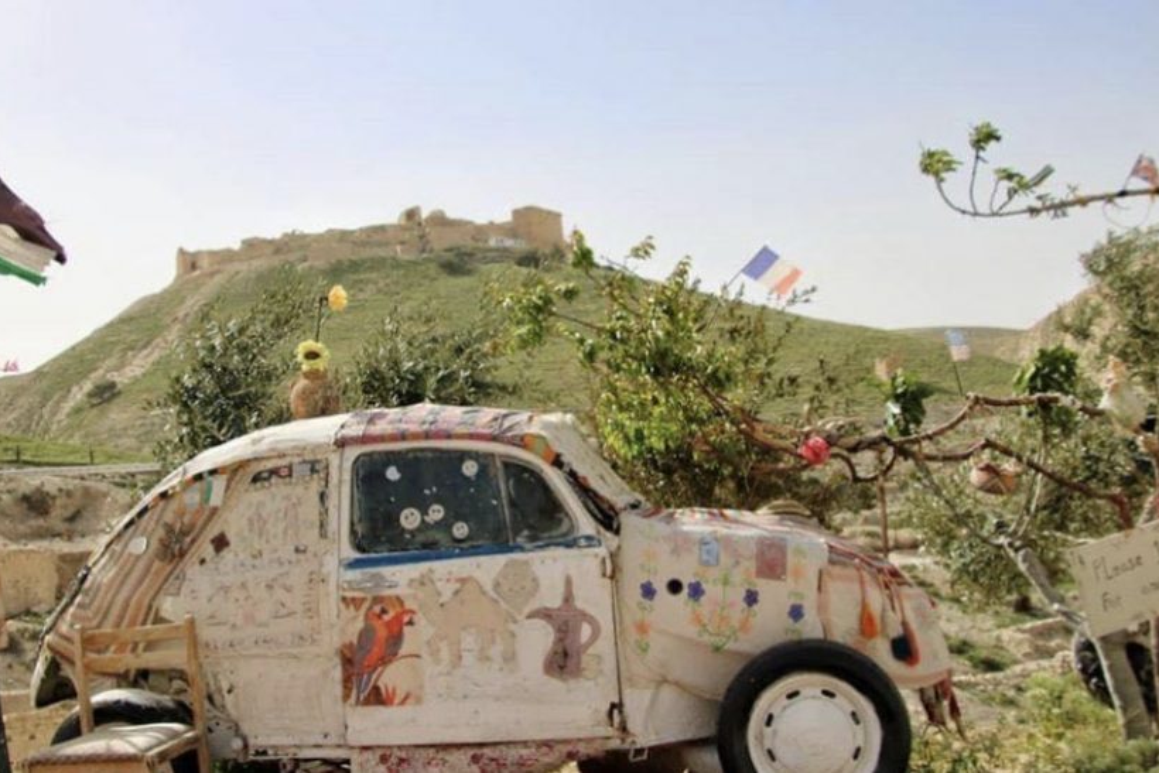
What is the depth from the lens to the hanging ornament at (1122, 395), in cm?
571.5
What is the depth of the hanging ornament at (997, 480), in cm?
645.3
